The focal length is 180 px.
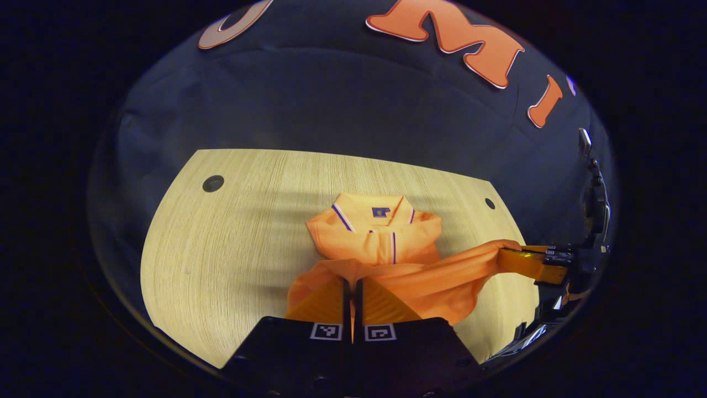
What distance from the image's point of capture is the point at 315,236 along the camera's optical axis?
303 mm

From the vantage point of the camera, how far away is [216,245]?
0.245 meters

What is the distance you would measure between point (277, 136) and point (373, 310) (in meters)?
0.464

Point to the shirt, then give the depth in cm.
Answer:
[381, 242], 31.9 cm

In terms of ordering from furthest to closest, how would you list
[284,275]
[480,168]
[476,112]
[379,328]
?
[480,168]
[476,112]
[284,275]
[379,328]

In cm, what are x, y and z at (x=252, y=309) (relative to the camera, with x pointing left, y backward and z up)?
(15.7, -19.3, -18.6)

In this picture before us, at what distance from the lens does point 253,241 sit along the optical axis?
0.902ft

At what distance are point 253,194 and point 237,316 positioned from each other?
0.939 ft

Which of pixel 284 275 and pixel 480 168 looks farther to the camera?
pixel 480 168

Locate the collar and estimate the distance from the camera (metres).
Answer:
(373, 212), 0.374 metres

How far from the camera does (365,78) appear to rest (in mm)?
279

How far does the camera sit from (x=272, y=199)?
0.351 metres

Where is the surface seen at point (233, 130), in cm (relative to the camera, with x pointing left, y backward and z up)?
(32.2, -35.2, 22.3)

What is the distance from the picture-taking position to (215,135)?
348 mm

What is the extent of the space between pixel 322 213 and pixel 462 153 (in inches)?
18.05

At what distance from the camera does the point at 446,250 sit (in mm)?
348

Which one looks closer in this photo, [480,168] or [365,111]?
[365,111]

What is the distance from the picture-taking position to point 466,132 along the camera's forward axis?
36.7cm

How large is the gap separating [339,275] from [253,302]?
190 millimetres
